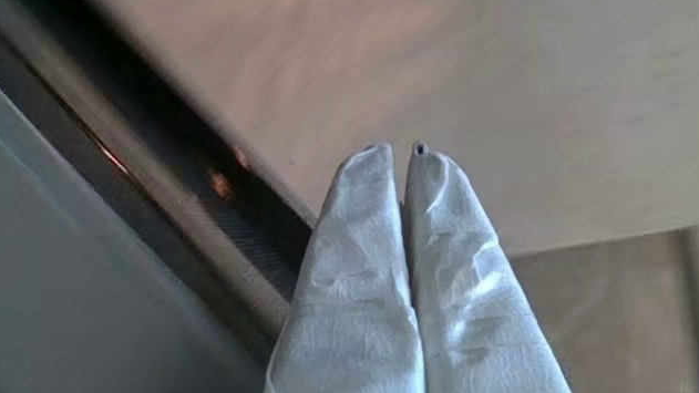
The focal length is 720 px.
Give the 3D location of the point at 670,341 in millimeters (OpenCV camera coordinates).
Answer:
(166, 75, 370)

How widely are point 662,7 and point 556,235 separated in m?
0.13

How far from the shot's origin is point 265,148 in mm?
377

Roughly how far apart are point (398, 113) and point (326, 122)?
0.04m

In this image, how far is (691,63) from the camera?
1.198 ft

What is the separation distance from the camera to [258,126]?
14.87 inches

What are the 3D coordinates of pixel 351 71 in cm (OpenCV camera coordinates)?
(0.1, -6.6, 37.6)

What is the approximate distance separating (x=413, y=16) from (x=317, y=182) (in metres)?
0.10

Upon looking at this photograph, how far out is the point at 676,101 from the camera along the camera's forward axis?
1.198 ft

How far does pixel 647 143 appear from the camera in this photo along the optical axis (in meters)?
0.36

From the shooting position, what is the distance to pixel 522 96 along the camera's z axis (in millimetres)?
370

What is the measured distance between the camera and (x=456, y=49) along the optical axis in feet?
1.22

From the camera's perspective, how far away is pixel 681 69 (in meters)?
0.36

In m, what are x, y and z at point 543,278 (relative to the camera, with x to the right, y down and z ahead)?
(0.099, 0.042, 0.368)

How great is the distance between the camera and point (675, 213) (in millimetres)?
364
